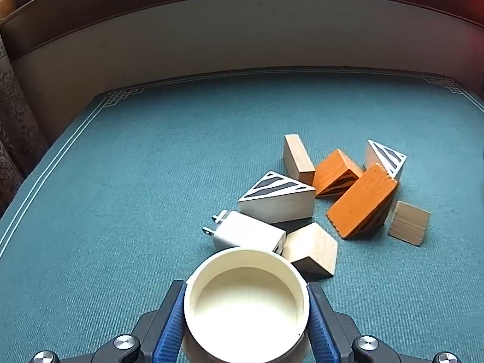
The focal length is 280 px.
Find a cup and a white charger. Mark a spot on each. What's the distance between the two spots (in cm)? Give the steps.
Cup: at (247, 304), depth: about 11.8 cm
White charger: at (237, 229), depth: about 19.6 cm
Difference in the image plane: about 2.9 cm
Depth difference = 19.6 - 11.8 = 7.8 cm
Straight-line distance = sqrt(difference in the image plane^2 + depth difference^2) = sqrt(2.9^2 + 7.8^2) = 8.3 cm
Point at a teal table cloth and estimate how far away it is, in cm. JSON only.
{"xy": [88, 247], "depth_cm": 22.5}
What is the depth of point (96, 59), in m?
0.46
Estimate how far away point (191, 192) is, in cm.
26.2
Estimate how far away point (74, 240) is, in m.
0.23
